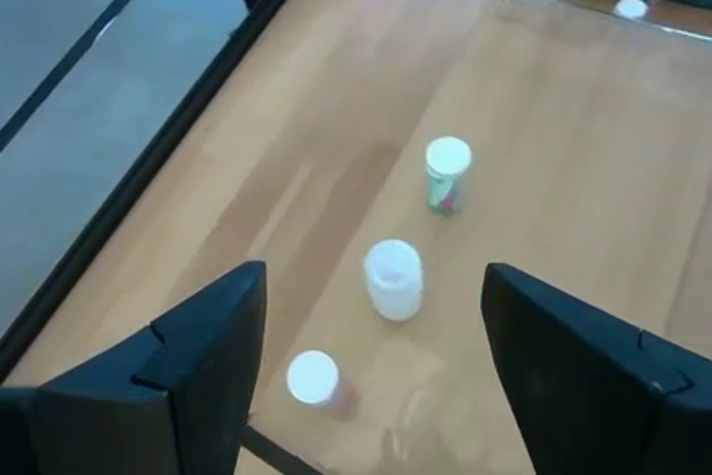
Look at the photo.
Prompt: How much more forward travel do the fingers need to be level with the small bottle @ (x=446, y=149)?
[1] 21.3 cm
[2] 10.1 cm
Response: 1

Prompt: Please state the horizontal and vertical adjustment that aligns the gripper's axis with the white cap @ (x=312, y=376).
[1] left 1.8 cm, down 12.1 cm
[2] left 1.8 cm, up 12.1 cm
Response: 1

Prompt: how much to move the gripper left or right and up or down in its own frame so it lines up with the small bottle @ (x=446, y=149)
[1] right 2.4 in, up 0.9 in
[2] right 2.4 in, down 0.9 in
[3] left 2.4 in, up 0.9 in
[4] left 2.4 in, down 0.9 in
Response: 2

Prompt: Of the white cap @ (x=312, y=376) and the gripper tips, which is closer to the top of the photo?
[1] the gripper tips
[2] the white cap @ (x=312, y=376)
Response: 1

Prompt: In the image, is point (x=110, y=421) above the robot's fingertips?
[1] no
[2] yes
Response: 1

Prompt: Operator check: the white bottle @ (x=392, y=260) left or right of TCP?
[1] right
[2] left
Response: 1

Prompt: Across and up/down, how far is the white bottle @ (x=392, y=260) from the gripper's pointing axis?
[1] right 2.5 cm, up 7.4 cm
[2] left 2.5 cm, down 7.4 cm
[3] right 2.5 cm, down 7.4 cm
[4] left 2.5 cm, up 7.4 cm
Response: 3

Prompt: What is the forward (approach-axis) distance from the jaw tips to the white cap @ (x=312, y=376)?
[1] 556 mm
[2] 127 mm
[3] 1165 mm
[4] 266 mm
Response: 2

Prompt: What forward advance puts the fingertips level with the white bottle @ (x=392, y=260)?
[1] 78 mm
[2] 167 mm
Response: 2

